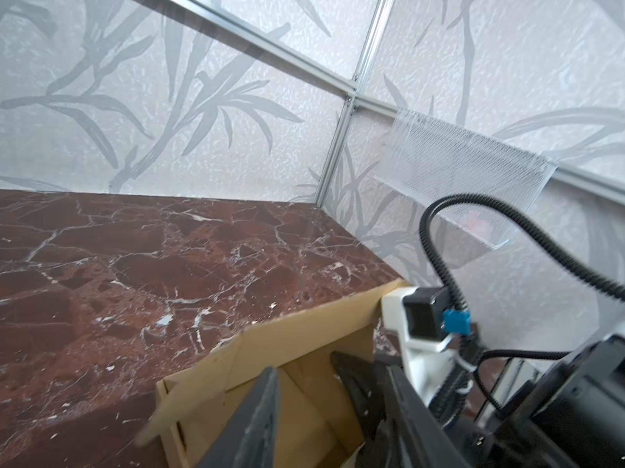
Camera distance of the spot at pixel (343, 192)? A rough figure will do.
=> The depth is 94 centimeters.
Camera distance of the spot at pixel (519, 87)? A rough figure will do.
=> The depth is 54 centimeters.
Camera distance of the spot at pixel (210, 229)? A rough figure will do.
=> The depth is 60 centimeters.
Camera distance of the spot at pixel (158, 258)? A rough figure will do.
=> The depth is 47 centimeters.
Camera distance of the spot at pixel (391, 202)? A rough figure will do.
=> The depth is 80 centimeters.
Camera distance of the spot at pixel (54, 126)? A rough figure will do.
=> The depth is 53 centimeters.
